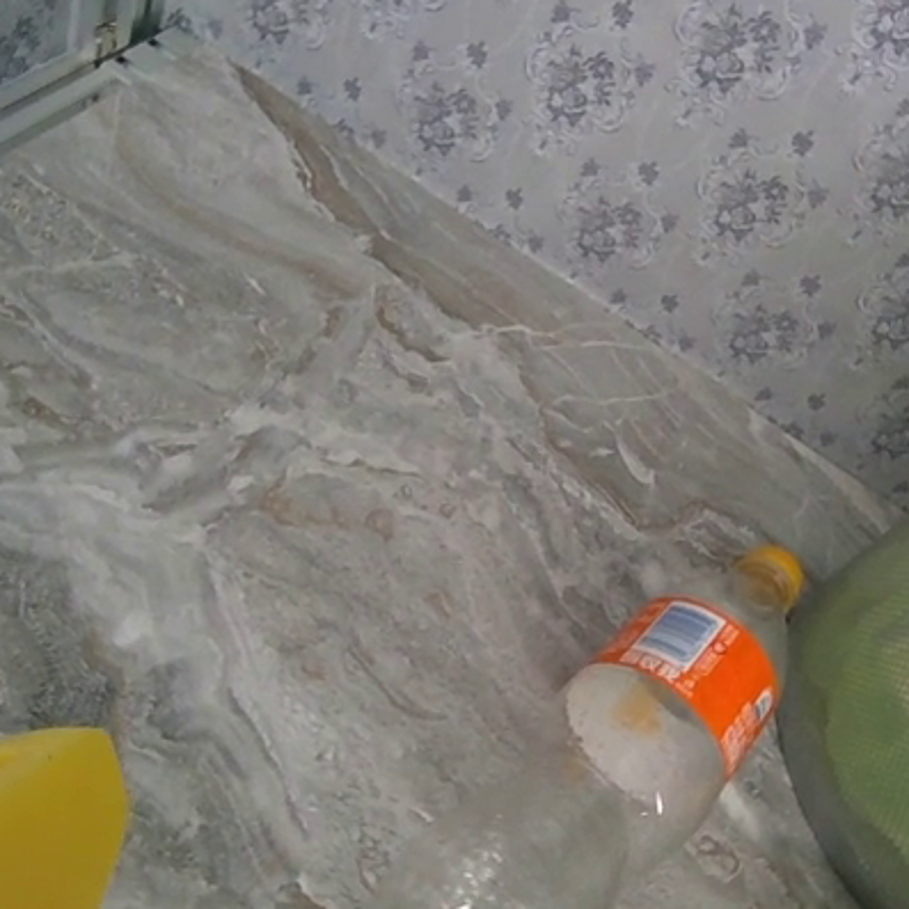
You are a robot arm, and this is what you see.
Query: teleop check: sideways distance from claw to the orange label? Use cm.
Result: 4.4 centimetres to the right
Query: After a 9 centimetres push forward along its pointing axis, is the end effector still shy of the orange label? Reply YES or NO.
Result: YES
